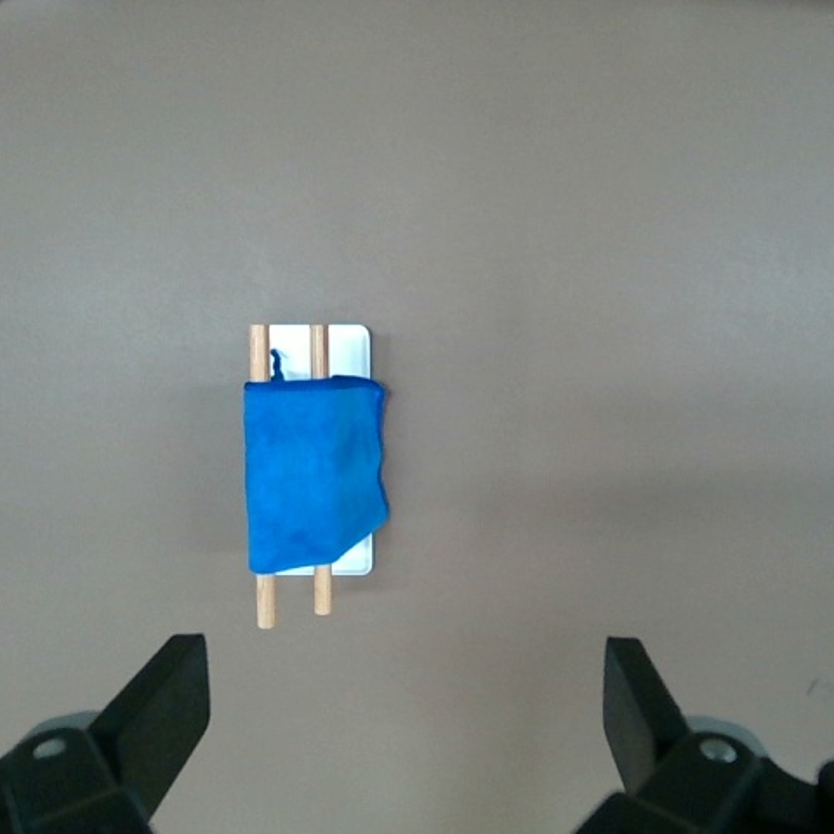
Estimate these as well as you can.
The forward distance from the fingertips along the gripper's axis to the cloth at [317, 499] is 37.3cm.
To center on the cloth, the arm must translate left.
